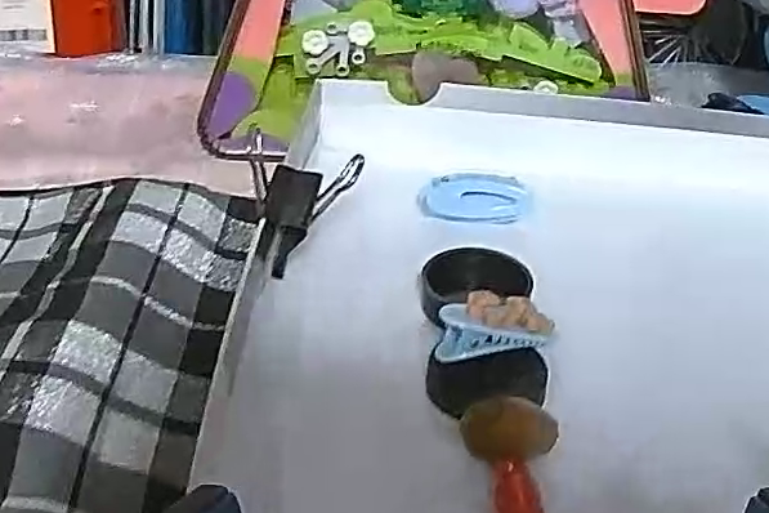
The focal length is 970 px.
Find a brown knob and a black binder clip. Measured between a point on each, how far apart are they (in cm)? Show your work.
Brown knob: pixel (508, 431), depth ≈ 23.9 cm
Black binder clip: pixel (299, 212), depth ≈ 28.1 cm
Offset in the image plane ≈ 8.4 cm
Depth offset = 28.1 - 23.9 = 4.2 cm
Distance = sqrt(offset in the image plane^2 + depth offset^2) = sqrt(8.4^2 + 4.2^2) = 9.4 cm
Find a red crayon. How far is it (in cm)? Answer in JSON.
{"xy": [526, 512], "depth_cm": 22.5}
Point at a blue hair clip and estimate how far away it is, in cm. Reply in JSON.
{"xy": [483, 339], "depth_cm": 26.8}
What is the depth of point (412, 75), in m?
0.375
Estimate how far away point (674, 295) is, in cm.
31.5
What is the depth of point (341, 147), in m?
0.369
